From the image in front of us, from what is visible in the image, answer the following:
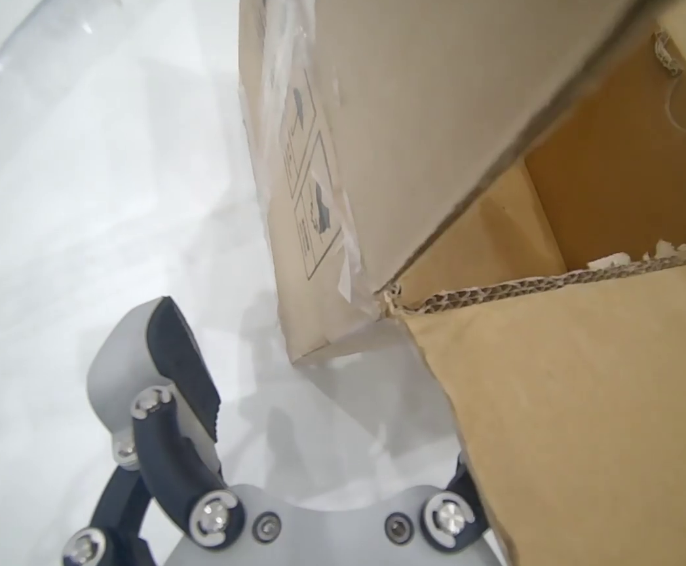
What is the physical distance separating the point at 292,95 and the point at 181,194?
15.6cm

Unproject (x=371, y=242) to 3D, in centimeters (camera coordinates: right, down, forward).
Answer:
(0.7, -1.0, 7.6)

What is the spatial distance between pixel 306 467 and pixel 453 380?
17.7cm

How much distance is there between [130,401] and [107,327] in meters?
0.148

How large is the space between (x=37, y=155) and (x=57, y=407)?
177 mm

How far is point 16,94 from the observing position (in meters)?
0.217

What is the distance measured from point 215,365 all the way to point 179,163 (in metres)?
0.157

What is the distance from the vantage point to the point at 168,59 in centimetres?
26.5

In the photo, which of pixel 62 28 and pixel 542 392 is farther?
pixel 62 28

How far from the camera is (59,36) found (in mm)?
242

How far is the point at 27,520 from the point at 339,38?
27.2 centimetres

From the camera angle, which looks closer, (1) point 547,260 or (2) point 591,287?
(2) point 591,287

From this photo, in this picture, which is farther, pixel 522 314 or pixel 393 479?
pixel 393 479

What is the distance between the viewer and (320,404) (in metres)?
0.217

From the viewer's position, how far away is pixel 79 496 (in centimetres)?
15.9

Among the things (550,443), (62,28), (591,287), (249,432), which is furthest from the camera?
(62,28)

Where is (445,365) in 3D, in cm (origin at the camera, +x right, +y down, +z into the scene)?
(2.3, 1.8, 6.8)

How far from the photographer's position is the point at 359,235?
81 millimetres

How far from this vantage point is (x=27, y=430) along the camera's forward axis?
16.1cm

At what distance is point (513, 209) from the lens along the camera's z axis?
1.065ft

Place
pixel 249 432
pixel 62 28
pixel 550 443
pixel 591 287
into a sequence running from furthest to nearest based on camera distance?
pixel 62 28, pixel 249 432, pixel 591 287, pixel 550 443

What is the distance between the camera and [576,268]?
320mm

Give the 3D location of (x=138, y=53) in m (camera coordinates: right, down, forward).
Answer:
(-0.173, -0.194, 0.258)
